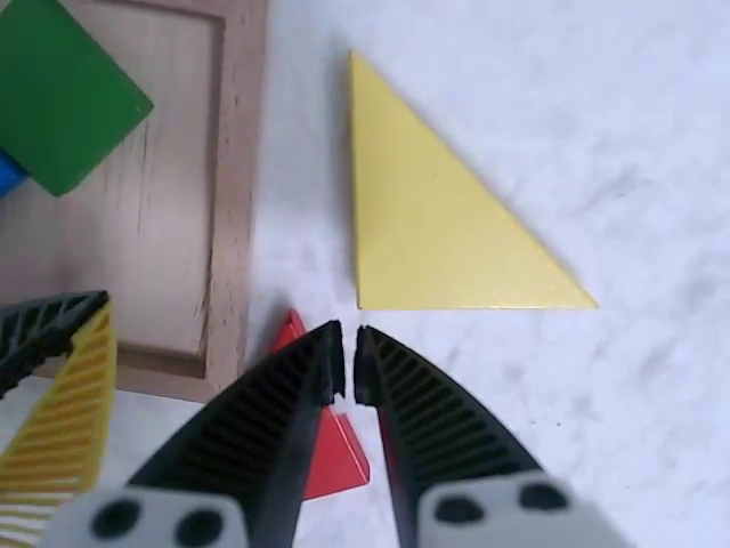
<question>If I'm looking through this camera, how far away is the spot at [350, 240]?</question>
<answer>roughly 15.1 cm</answer>
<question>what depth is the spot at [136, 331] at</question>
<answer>roughly 16.2 cm</answer>
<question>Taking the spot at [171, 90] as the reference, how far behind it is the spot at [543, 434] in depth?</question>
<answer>roughly 4.2 cm</answer>
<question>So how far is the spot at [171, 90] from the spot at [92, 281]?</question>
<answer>roughly 6.3 cm</answer>
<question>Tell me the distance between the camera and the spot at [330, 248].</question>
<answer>roughly 15.3 cm</answer>
